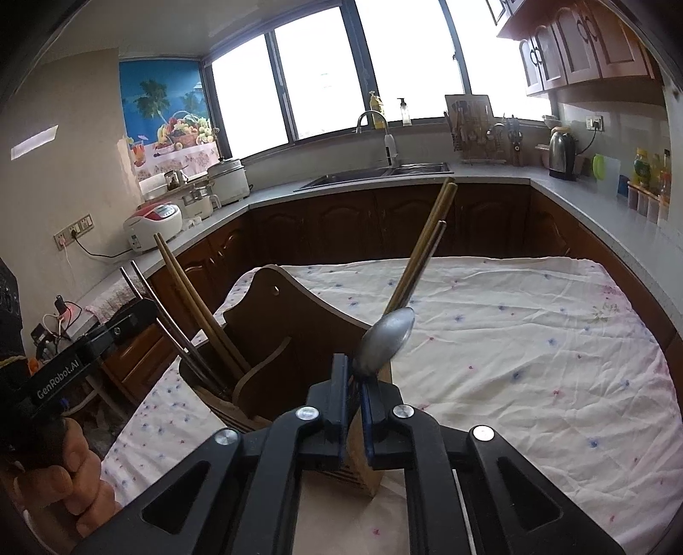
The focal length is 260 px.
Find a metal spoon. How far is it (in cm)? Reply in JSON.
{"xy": [380, 343], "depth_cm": 10.0}
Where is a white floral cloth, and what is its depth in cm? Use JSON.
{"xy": [537, 349], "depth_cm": 25.7}
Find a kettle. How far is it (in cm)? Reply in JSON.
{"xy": [556, 164], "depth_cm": 79.6}
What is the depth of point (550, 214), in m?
0.688
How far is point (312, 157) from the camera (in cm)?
166.4
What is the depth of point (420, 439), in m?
0.065
